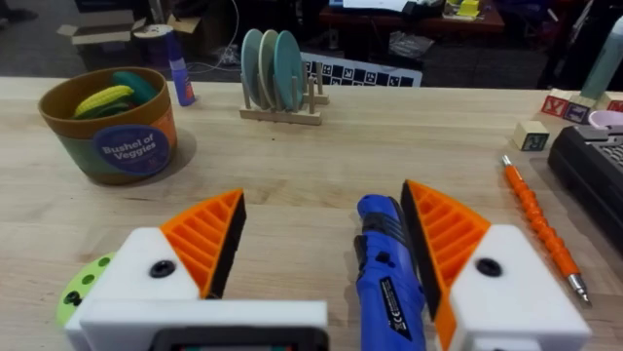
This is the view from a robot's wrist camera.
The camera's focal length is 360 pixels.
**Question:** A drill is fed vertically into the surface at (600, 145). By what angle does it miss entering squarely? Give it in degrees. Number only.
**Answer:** 8

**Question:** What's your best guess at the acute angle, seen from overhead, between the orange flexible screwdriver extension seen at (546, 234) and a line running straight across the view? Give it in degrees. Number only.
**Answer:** 89

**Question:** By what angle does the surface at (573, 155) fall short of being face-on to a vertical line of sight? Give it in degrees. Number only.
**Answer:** 84

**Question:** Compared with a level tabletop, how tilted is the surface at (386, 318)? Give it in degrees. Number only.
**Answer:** 11

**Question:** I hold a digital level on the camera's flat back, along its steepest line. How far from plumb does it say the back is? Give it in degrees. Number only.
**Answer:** 40

